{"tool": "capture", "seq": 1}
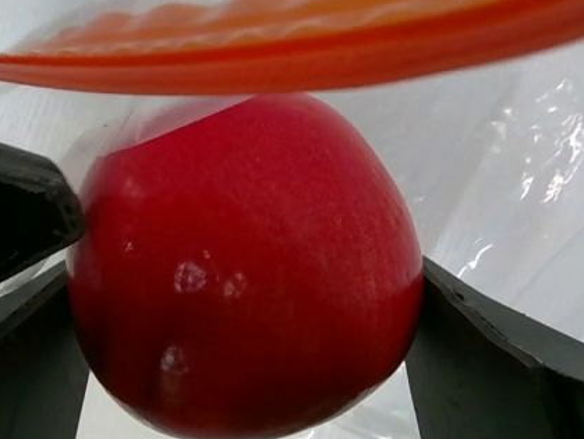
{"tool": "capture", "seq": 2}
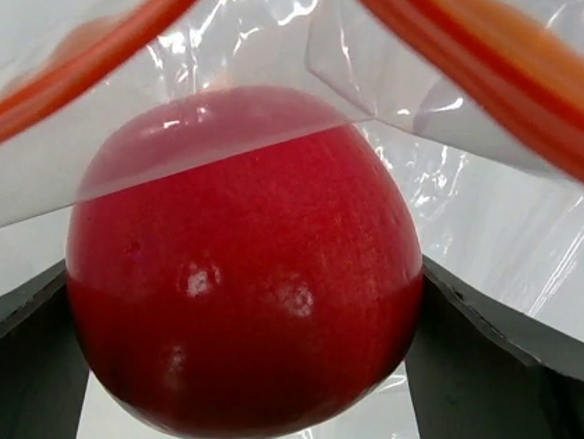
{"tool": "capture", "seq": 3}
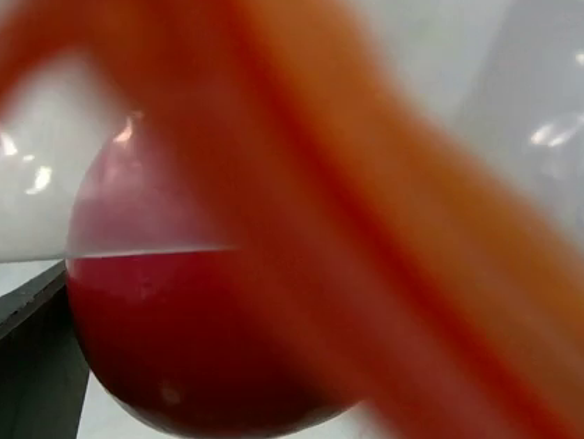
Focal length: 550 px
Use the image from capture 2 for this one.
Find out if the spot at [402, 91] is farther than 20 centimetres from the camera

Yes.

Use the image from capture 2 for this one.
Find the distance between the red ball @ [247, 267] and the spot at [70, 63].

Around 24.1 centimetres, point to point.

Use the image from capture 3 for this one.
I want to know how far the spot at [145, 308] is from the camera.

The spot at [145, 308] sits about 9.7 centimetres away.

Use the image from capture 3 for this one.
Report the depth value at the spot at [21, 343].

I'd estimate 9.3 centimetres.

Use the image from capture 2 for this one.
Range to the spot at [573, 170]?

Around 32.2 centimetres.

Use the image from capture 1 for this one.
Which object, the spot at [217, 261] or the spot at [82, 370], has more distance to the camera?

The spot at [82, 370] is farther.

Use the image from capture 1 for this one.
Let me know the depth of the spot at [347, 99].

Its depth is about 30.7 centimetres.

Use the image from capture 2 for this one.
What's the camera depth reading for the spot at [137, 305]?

Maybe 9.7 centimetres.

